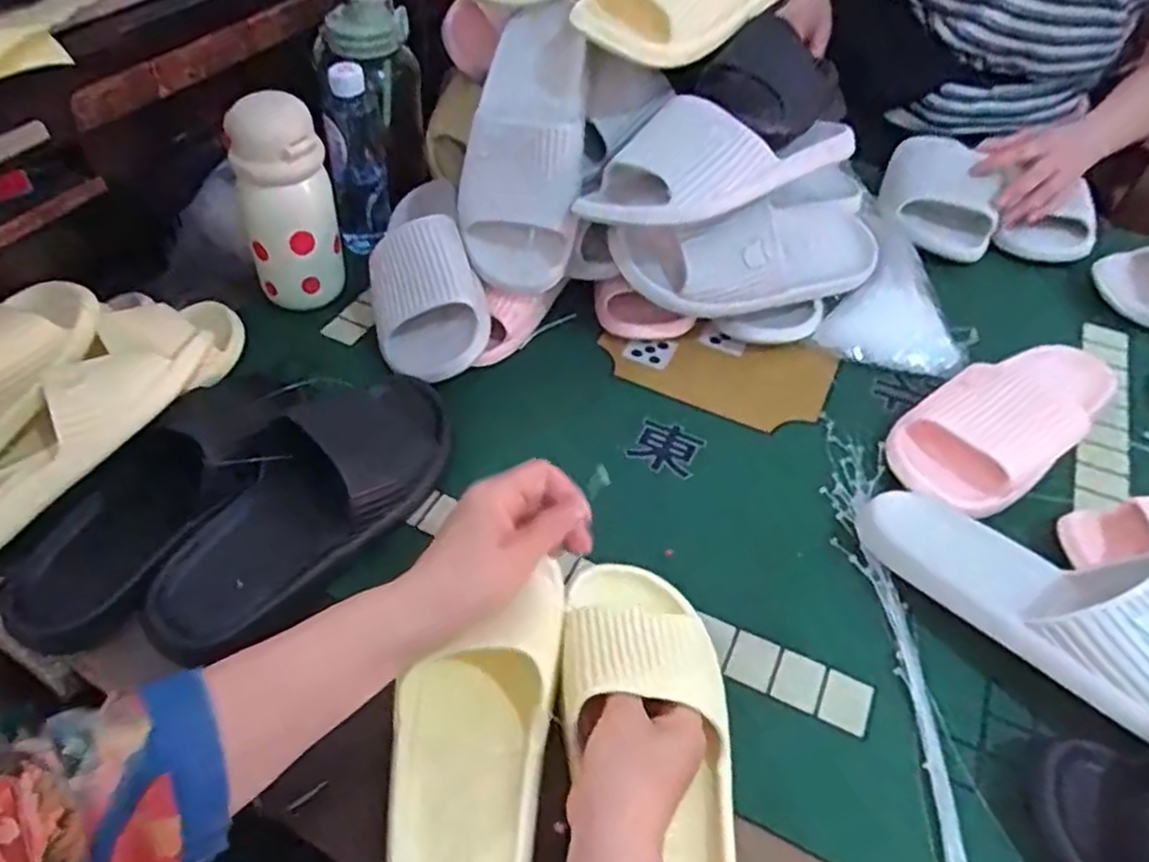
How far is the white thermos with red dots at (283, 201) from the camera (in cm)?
66.1
